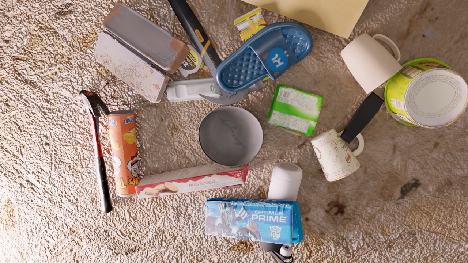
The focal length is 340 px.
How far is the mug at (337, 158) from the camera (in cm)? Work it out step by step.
Edge pixels: (318, 160), (364, 140)
Real size across the line of sight ≈ 11.3 cm
Size in pixels = √((364 − 318)² + (160 − 140)²) = 50 px
Distance = focal length × real size / size in pixels = 340 × 11.3 / 50 = 76.8 cm
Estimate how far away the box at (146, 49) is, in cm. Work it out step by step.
Edge pixels: (103, 21), (177, 69)
Real size across the line of sight ≈ 19.8 cm
Size in pixels = √((177 − 103)² + (69 − 21)²) = 88 px
Distance = focal length × real size / size in pixels = 340 × 19.8 / 88 = 76.5 cm
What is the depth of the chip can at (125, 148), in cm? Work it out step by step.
Edge pixels: (120, 110), (130, 196)
Real size across the line of sight ≈ 21.8 cm
Size in pixels = √((130 − 120)² + (196 − 110)²) = 87 px
Distance = focal length × real size / size in pixels = 340 × 21.8 / 87 = 85.2 cm
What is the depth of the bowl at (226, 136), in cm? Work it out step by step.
Edge pixels: (198, 136), (263, 136)
Real size across the line of sight ≈ 15.3 cm
Size in pixels = 263 − 198 = 65 px
Distance = focal length × real size / size in pixels = 340 × 15.3 / 65 = 80.0 cm
